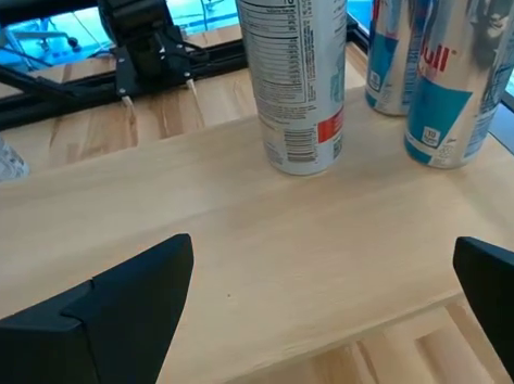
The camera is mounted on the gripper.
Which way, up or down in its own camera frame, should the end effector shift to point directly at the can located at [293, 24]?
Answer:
Up
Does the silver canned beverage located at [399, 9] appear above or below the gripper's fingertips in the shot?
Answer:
Above
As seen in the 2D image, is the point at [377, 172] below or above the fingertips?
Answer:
Above
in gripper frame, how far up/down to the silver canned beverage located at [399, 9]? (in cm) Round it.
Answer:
8 centimeters up
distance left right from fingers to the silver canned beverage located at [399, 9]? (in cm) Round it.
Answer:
5 centimeters to the right
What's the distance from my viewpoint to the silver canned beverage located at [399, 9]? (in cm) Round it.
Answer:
Approx. 22 centimeters
